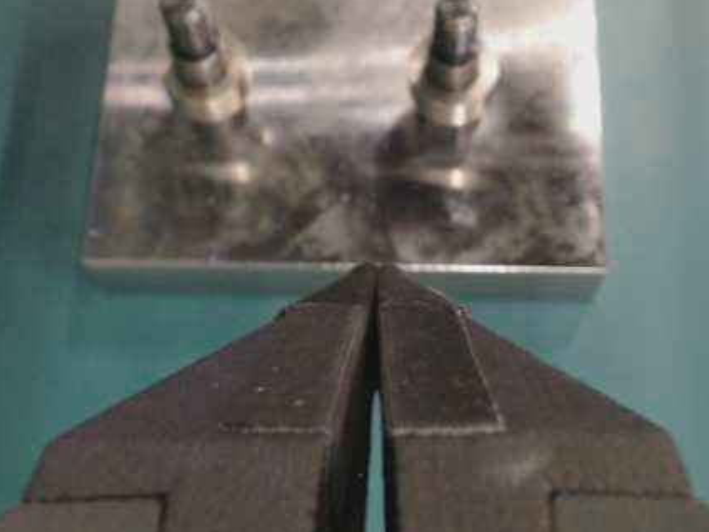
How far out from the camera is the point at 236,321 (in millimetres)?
320

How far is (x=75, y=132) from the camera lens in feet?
1.13

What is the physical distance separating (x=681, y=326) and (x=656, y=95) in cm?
7.8

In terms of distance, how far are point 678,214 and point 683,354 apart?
0.147 ft

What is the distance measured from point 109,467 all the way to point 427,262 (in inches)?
8.74

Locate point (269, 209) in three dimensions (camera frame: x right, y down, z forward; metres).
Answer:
(-0.025, -0.016, 0.308)

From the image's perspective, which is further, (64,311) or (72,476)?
(64,311)

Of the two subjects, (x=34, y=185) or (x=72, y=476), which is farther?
(x=34, y=185)

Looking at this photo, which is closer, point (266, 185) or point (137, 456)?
point (137, 456)

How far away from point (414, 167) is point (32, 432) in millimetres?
135

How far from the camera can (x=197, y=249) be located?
0.999 feet

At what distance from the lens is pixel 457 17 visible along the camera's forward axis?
0.858ft

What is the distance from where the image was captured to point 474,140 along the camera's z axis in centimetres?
31.2

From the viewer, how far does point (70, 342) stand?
1.051 ft

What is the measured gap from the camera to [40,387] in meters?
0.32

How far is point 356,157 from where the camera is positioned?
1.023ft

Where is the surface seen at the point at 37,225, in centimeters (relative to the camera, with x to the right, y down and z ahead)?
(-9.8, -1.2, 33.4)

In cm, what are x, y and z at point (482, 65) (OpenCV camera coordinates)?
(3.5, -5.5, 29.0)

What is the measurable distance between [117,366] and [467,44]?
139 mm

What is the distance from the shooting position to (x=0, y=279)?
0.33 meters

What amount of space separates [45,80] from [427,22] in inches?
5.01
